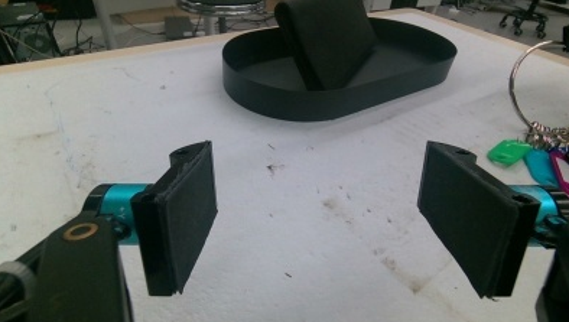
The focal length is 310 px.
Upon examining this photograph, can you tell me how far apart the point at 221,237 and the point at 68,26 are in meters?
2.556

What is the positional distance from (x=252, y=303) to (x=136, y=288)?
5.7 cm

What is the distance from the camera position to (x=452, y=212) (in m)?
0.089

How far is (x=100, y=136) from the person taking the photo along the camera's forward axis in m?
0.245

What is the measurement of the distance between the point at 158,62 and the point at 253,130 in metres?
0.168

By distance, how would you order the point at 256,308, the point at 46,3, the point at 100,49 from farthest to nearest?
1. the point at 46,3
2. the point at 100,49
3. the point at 256,308

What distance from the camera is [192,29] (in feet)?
6.839

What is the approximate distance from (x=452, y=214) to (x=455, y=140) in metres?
0.213

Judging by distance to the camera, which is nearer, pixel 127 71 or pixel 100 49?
pixel 127 71

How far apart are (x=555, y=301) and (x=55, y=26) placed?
2713 mm

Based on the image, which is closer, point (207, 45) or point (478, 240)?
point (478, 240)

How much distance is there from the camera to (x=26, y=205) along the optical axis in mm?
190

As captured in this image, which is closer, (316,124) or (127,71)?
(316,124)

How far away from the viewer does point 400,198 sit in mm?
214

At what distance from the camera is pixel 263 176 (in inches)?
8.73

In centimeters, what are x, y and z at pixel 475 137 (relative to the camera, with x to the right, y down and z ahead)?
(17.3, -2.1, 27.9)

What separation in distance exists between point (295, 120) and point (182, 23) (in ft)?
7.152

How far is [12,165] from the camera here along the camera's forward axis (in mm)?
215

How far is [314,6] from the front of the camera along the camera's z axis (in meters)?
0.294

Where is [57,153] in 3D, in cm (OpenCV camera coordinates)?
(-16.3, -0.5, 22.6)

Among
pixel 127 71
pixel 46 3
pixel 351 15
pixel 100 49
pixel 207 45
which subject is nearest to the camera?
pixel 127 71

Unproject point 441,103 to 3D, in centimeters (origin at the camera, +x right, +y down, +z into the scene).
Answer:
(16.4, -6.1, 32.4)

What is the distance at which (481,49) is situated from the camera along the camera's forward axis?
1.537 ft
